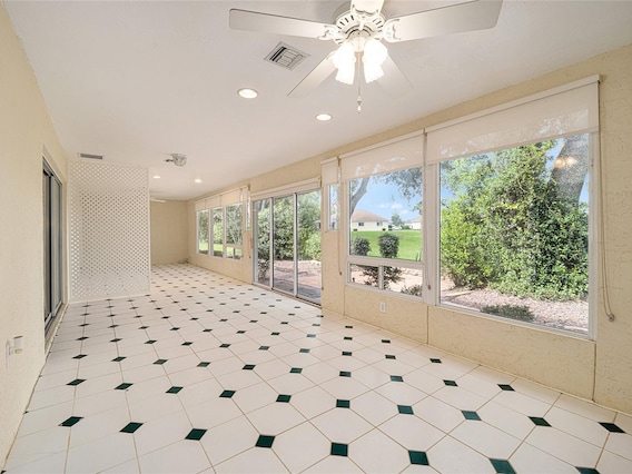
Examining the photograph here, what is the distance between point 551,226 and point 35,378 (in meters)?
4.69

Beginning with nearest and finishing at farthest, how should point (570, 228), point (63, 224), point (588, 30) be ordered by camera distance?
point (588, 30) < point (570, 228) < point (63, 224)

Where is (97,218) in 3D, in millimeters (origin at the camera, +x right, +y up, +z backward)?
(-4098, 343, -5660)

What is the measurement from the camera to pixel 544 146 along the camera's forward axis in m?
2.57

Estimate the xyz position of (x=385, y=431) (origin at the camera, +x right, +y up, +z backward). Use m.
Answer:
(0.48, -1.33, -2.03)

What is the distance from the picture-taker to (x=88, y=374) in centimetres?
285

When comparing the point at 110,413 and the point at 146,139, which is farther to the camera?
the point at 146,139

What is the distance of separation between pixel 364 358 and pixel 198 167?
4.81 m

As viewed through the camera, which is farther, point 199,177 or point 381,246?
point 199,177

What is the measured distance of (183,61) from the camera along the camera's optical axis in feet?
7.59

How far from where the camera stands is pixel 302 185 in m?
5.44

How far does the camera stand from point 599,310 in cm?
226

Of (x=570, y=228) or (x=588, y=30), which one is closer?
(x=588, y=30)

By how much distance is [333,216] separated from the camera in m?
4.77

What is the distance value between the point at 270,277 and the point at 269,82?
4.74m

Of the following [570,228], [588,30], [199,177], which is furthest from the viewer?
[199,177]

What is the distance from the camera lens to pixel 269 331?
13.2 feet

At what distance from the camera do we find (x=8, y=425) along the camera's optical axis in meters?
1.85

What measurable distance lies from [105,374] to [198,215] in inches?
323

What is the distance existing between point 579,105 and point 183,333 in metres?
4.75

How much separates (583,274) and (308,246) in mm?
4031

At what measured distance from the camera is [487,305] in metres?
2.98

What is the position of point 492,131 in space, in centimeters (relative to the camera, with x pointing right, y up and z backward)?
(167, 100, -281)
